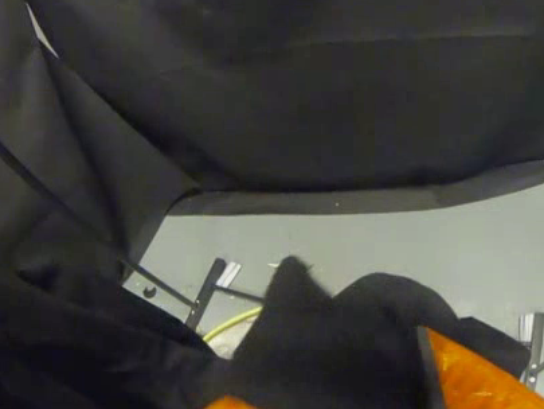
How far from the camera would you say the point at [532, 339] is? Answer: about 790 mm
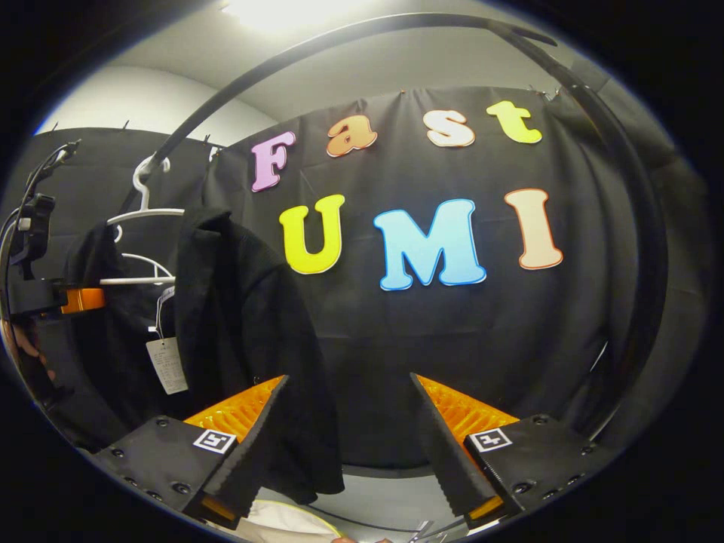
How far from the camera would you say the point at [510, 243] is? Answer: about 649 mm
